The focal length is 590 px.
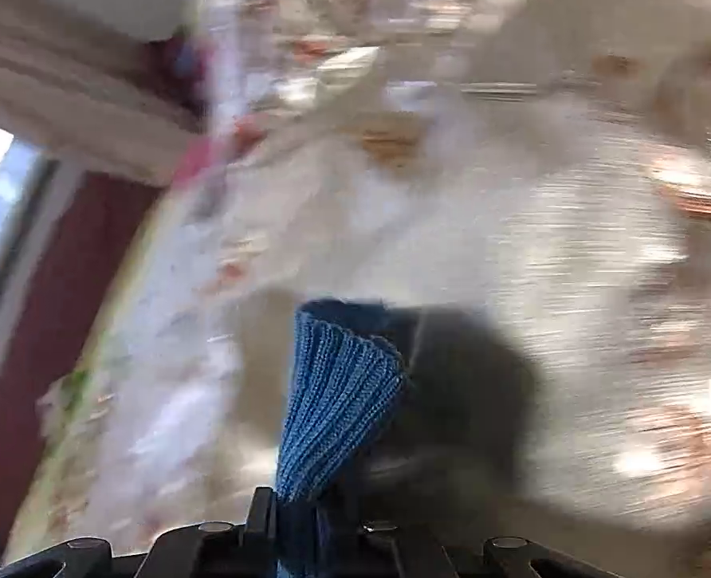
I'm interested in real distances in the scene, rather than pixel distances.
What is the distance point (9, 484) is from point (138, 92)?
157.0 centimetres

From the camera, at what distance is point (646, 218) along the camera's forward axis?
0.395ft

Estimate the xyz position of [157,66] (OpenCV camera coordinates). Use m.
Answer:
(-0.630, -0.748, 1.790)

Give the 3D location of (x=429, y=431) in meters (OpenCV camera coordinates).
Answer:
(0.020, 0.038, 0.156)

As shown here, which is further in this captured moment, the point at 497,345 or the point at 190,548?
the point at 497,345

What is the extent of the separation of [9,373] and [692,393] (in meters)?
2.284

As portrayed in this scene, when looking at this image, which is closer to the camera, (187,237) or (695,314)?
(695,314)

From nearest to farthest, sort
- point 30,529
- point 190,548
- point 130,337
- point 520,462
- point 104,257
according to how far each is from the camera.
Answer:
point 190,548
point 520,462
point 130,337
point 30,529
point 104,257

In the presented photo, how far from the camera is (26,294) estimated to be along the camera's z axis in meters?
1.915

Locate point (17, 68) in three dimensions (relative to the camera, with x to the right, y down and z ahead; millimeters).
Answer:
(-1104, -780, 1672)

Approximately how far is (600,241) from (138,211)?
1.952 m

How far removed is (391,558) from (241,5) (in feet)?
1.756

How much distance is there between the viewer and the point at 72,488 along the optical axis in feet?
2.170

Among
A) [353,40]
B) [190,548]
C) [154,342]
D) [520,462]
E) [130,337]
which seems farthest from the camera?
[130,337]

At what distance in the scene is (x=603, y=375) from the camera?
0.121 m

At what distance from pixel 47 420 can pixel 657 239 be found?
195.8 centimetres

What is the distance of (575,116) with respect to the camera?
14.1 centimetres

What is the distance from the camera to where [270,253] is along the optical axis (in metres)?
0.347

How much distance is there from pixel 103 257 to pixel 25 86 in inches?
26.11

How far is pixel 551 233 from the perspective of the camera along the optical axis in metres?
0.144

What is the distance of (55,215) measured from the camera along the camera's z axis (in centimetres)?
194.6

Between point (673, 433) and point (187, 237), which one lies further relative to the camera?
point (187, 237)

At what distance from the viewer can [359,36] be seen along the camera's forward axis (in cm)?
39.4
